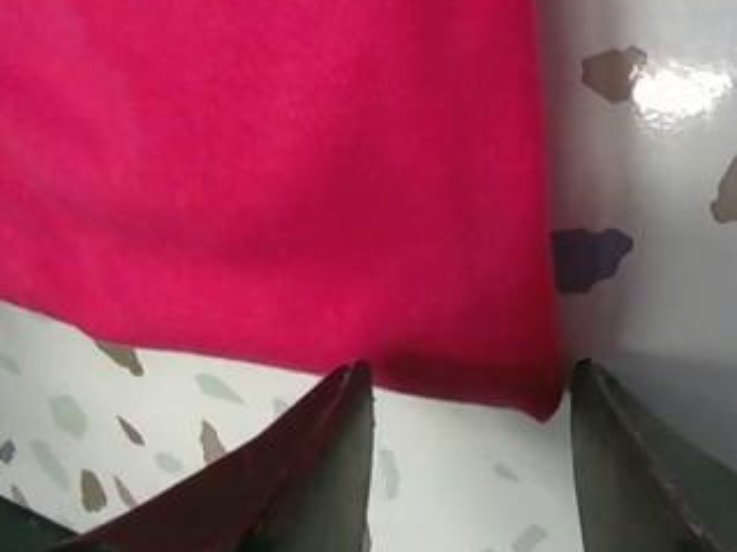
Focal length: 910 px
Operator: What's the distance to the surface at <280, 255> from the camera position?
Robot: Roughly 16.5 cm from the viewpoint.
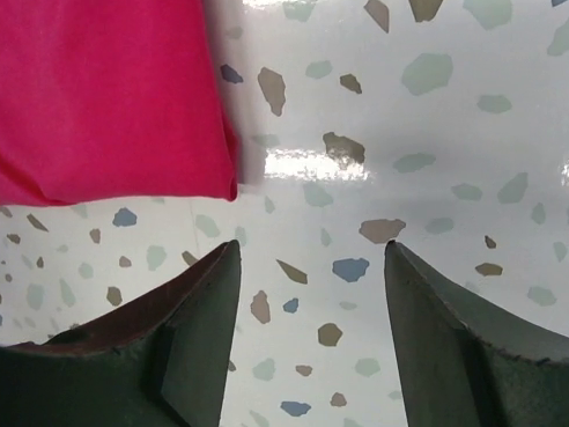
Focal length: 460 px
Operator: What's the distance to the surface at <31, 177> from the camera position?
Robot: Roughly 24.6 cm from the viewpoint.
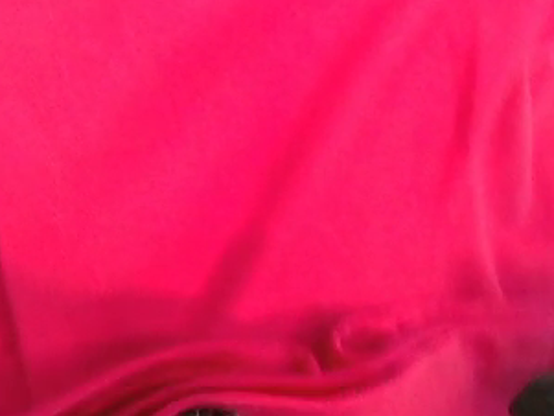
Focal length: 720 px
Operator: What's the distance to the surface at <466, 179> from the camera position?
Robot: Roughly 20.7 cm from the viewpoint.
